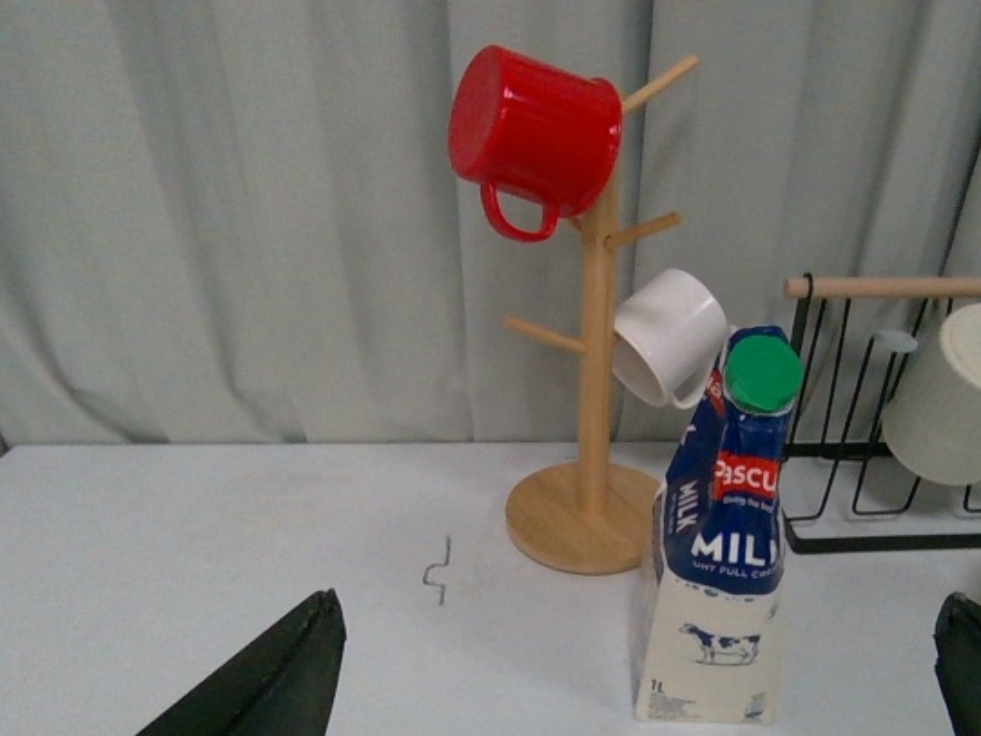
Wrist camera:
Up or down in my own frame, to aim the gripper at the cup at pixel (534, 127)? up
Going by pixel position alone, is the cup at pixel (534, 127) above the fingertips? yes
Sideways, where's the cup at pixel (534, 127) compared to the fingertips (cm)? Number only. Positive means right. -2.1
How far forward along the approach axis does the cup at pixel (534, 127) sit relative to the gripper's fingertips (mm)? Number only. 308
